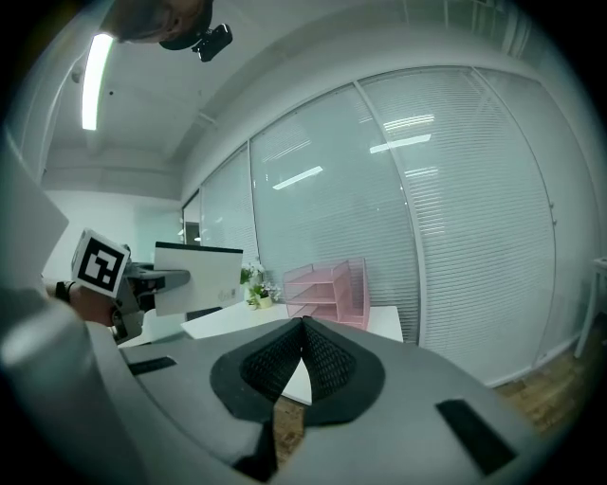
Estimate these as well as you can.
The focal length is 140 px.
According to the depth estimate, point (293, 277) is 67.8 centimetres from the camera.
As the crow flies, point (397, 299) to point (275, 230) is 93.2 centimetres.
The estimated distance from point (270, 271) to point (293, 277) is 47.5 centimetres.
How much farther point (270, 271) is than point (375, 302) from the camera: 35.5 centimetres.
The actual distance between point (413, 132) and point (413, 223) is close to 57.6 centimetres.
